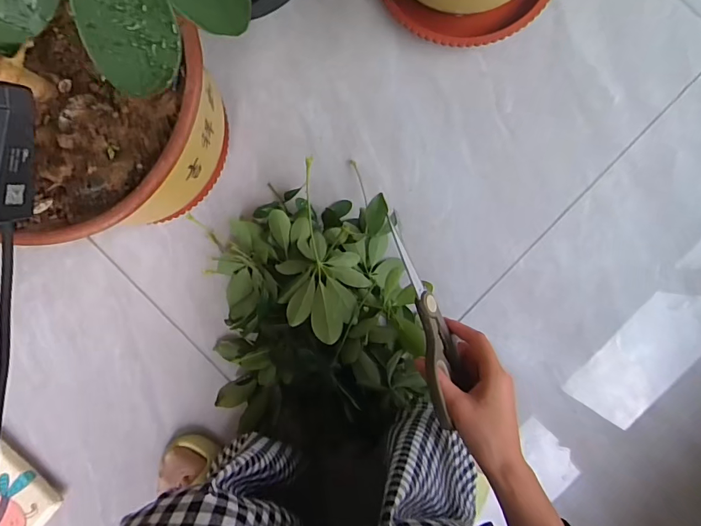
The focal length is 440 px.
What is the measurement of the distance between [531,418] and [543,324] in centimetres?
13.4

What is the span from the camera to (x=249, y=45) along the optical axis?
62.6cm

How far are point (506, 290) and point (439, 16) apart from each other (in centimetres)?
38.5

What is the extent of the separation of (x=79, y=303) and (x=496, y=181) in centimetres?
63.3

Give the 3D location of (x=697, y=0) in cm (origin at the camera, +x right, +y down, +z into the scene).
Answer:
(47.0, -35.6, 59.4)

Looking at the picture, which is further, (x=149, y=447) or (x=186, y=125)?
(x=149, y=447)

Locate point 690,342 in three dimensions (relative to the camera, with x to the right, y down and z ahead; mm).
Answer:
(472, 110, 609)

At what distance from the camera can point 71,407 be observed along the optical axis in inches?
25.35

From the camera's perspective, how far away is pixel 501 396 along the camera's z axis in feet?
1.335

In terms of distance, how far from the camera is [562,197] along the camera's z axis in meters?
0.617

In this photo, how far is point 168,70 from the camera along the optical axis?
0.210m

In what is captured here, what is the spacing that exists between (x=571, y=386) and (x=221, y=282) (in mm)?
512

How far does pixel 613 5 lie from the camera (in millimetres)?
609

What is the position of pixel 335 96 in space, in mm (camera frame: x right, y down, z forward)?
(-21, -239, 629)

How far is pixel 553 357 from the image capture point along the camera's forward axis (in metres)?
0.613

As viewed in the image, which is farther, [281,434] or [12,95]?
[281,434]

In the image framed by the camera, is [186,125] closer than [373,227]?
Yes

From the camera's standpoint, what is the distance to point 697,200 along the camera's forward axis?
60.2 centimetres

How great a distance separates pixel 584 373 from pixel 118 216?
616 mm

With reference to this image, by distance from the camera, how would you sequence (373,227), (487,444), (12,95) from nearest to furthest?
(12,95), (487,444), (373,227)

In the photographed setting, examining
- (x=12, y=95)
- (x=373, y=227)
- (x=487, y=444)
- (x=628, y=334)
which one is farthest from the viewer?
(x=628, y=334)

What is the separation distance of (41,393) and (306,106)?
573 millimetres

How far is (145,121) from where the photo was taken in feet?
1.377
